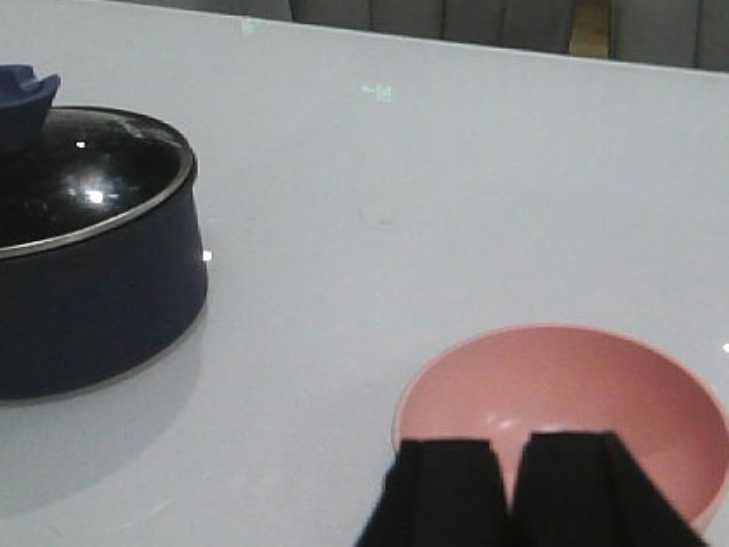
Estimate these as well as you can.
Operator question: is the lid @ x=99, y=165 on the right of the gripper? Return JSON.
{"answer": false}

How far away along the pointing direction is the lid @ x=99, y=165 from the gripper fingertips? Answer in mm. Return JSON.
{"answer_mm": 333}

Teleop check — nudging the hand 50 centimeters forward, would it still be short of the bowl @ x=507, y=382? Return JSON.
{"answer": false}

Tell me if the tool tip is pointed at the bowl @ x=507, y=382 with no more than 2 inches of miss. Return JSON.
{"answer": false}

